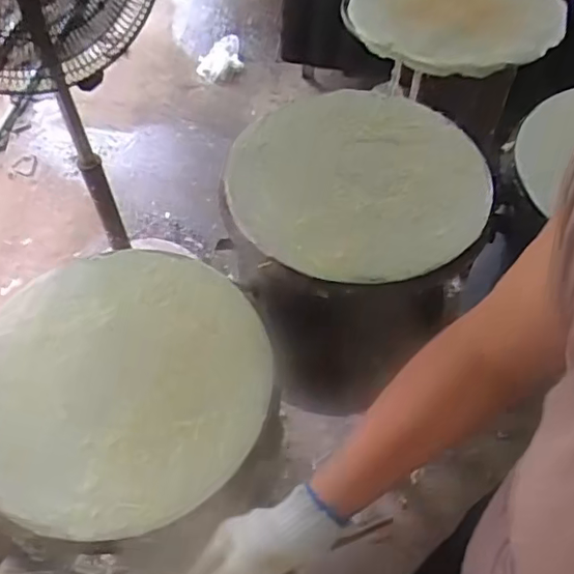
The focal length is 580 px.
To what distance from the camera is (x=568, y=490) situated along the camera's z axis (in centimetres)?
30.8

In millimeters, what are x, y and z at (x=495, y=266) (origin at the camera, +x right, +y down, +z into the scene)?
(369, -34, 1054)

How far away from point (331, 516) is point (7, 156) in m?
2.109

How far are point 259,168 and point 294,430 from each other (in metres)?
0.831

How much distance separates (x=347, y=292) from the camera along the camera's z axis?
31.46 inches

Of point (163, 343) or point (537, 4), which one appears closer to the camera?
point (163, 343)

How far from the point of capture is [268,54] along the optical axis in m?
2.595

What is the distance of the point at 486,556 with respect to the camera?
485 millimetres

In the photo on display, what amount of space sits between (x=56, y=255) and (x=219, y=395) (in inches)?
57.40

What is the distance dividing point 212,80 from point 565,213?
2272mm

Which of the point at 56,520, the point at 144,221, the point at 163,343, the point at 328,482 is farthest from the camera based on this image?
the point at 144,221

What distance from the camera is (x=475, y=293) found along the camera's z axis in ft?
3.508

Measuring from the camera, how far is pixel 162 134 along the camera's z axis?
2.212 m

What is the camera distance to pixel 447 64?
1.058 m

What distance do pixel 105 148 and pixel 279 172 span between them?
1.489 metres

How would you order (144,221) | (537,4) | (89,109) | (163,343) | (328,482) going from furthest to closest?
(89,109), (144,221), (537,4), (163,343), (328,482)

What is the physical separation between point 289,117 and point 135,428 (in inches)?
22.66

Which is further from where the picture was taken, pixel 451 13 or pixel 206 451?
pixel 451 13

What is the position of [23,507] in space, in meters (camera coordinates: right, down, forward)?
(-0.296, 0.246, 0.621)

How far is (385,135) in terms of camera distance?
3.129ft

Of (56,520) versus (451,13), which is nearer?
(56,520)

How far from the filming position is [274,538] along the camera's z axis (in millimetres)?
487

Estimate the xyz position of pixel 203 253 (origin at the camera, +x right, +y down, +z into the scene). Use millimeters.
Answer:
(-274, -109, 1903)
